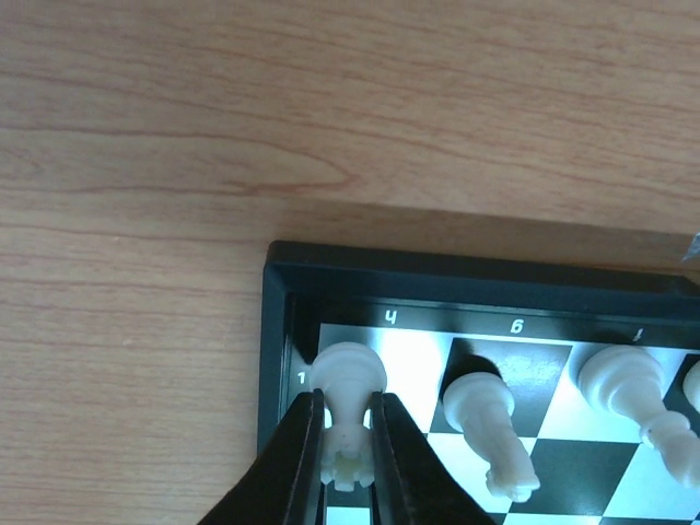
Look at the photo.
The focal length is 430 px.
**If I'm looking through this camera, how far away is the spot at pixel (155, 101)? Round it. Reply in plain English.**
About 10 cm from the camera.

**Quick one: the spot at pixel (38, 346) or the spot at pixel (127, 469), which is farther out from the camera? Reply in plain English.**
That's the spot at pixel (127, 469).

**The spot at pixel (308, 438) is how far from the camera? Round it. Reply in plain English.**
7 cm from the camera.

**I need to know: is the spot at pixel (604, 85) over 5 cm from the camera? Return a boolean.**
true

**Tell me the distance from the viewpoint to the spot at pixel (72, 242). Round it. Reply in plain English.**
Somewhere near 11 cm.

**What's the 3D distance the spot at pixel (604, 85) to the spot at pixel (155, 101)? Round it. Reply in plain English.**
Somewhere around 10 cm.

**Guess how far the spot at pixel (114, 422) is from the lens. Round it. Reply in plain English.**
That's 13 cm.

